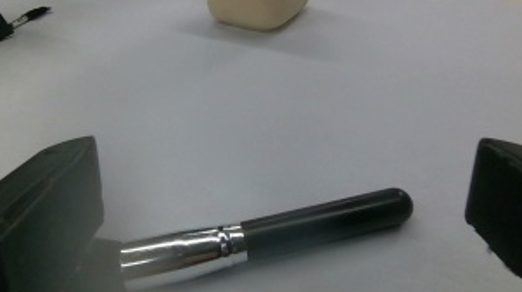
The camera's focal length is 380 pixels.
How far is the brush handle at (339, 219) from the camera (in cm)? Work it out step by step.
Actual size ≈ 7.6 cm
Opposite edges: (246, 241), (411, 204)
Size in pixels = √((411 − 246)² + (241 − 204)²) = 169 px
Depth = focal length × actual size ÷ size in pixels = 380 × 7.6 ÷ 169 = 17.1 cm
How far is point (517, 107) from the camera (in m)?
0.237
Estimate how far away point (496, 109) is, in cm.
23.6
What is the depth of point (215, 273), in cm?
16.4
